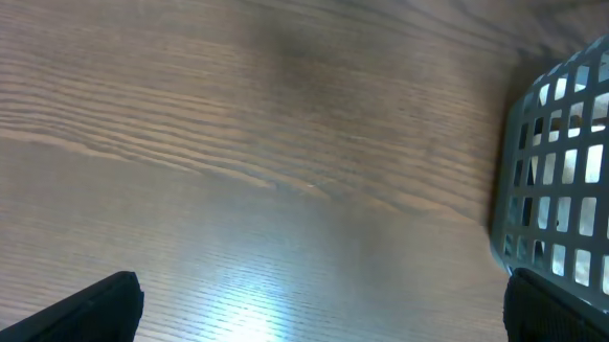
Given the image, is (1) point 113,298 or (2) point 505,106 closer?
(1) point 113,298

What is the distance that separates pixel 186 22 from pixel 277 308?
324 mm

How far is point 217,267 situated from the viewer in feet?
1.163

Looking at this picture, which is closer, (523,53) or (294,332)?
(294,332)

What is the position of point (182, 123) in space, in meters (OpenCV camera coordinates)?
(-0.131, -0.050, 0.362)

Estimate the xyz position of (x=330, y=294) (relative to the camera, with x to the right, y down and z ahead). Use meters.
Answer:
(0.027, 0.130, 0.358)

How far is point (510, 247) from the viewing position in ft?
1.045

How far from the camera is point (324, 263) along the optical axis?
1.182 feet

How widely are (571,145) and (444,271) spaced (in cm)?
17.7

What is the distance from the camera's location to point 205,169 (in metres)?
0.360

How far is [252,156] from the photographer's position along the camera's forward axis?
14.31 inches

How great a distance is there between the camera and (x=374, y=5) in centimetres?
38.2

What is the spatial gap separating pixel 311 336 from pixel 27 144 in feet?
1.185

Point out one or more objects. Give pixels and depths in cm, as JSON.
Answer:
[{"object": "basket", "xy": [571, 172], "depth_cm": 24.8}]

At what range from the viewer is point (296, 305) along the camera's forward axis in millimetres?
356

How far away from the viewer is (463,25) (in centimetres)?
38.5

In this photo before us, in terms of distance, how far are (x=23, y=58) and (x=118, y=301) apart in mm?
409
